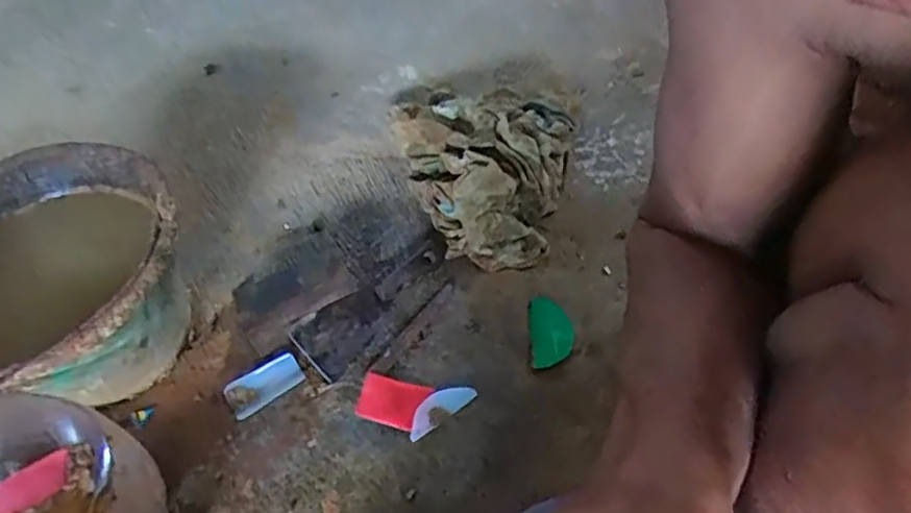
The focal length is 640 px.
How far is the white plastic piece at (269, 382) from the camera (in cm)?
66.0
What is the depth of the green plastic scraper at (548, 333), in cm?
67.9
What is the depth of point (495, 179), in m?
0.717
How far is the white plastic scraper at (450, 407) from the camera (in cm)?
63.3
